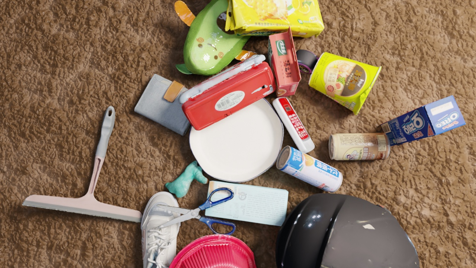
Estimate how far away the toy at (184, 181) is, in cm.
75.4
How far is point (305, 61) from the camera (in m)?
0.744
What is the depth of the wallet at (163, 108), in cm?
78.4
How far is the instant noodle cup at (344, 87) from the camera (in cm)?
73.3
